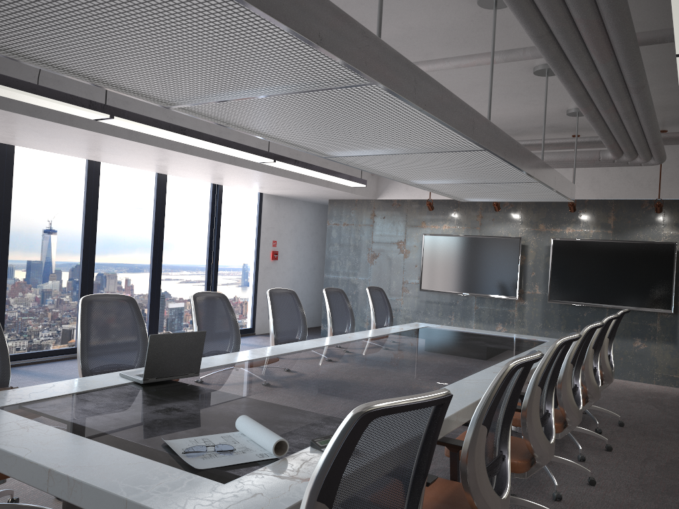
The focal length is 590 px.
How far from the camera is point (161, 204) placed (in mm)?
8712

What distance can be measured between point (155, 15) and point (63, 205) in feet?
19.9

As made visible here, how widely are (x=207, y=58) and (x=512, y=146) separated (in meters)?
2.74

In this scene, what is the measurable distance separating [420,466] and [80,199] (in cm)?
695

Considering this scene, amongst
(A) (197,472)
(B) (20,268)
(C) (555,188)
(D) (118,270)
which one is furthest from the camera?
(D) (118,270)

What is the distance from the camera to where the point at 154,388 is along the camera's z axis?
10.3 feet

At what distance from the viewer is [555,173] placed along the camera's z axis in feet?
19.2

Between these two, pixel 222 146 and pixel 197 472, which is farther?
pixel 222 146

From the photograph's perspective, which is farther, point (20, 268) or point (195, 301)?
point (20, 268)

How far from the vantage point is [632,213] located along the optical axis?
27.1 feet

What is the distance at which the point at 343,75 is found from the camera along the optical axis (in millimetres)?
2607

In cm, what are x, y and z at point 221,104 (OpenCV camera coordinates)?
(-65, -83, 325)

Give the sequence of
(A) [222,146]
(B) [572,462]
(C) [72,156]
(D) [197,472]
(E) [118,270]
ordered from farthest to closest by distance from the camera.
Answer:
(E) [118,270] → (C) [72,156] → (A) [222,146] → (B) [572,462] → (D) [197,472]

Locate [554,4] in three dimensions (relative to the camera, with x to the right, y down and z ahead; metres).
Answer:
(1.05, -1.23, 2.88)

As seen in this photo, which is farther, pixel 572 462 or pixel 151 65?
pixel 572 462

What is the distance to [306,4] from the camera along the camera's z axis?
211cm

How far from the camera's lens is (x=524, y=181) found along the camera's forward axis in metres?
5.46

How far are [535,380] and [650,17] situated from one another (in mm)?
2875

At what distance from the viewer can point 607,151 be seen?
6.79 meters

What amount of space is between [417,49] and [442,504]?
3.85 metres

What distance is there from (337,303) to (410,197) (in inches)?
167

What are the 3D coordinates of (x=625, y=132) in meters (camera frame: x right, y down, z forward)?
(2.70, -1.15, 5.55)

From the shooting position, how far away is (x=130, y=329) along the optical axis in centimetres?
400
